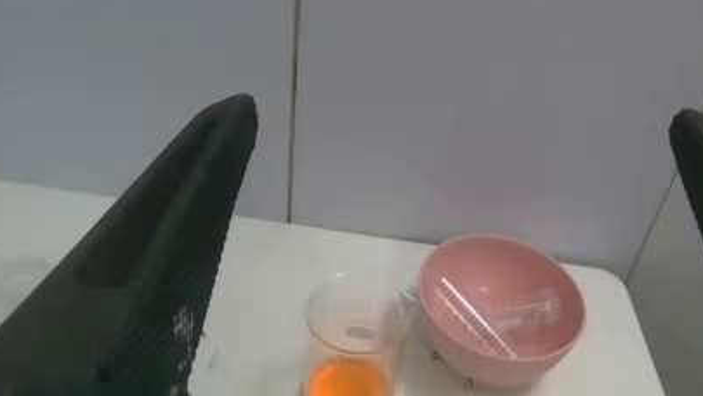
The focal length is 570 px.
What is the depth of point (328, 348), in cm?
40.9
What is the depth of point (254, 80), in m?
0.556
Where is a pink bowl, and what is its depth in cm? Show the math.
Position in the image: (499, 369)
Opposite edges: (418, 273), (570, 349)
Size in pixels = sqrt((570 - 418)**2 + (349 - 273)**2) = 170 px
Actual size ~ 14.6 cm
Depth = focal length * actual size / size in pixels = 570 * 14.6 / 170 = 49.0 cm
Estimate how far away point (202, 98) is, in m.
0.568
